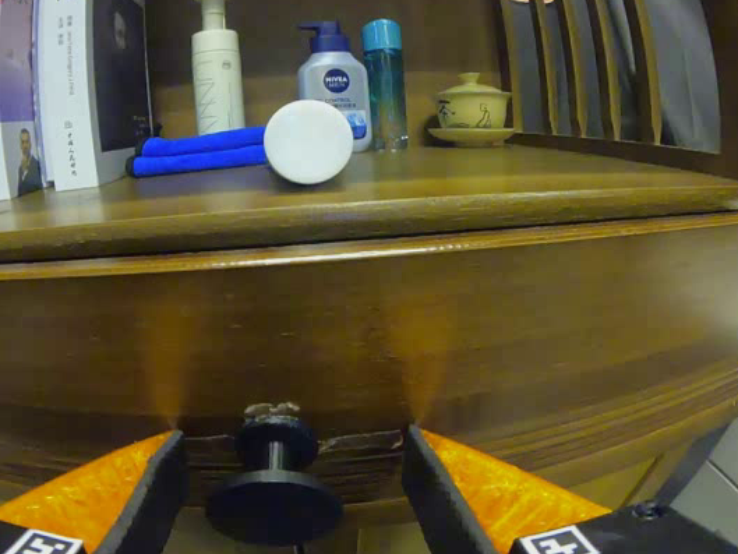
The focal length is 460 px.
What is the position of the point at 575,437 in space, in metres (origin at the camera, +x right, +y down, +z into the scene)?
(0.087, 0.075, 0.164)

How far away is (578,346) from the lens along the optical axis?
14.8cm

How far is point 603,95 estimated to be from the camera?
31.4 cm

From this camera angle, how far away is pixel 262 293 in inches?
4.85

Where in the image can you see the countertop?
(486, 190)

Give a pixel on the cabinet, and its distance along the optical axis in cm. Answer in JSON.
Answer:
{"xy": [290, 323], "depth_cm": 12.7}

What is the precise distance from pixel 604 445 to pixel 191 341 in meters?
0.176

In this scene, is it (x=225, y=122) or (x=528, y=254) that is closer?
(x=528, y=254)

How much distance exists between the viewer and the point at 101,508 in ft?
0.274

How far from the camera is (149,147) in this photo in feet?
0.975

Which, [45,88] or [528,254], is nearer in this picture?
[528,254]

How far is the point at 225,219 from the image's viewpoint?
13.0cm

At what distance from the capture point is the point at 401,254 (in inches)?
4.95

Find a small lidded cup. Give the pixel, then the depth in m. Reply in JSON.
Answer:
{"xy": [472, 106], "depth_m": 0.395}

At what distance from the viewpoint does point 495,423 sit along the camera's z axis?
0.502 ft

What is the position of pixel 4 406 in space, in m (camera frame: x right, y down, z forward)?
(-0.131, 0.058, 0.123)

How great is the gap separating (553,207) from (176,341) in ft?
0.420

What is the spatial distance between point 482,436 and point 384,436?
37mm

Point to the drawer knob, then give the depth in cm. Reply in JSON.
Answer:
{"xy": [274, 483], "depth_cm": 10.9}

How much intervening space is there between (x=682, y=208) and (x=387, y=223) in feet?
0.414

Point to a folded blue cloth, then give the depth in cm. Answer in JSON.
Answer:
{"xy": [197, 145], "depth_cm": 30.5}

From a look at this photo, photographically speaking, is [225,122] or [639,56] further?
[225,122]
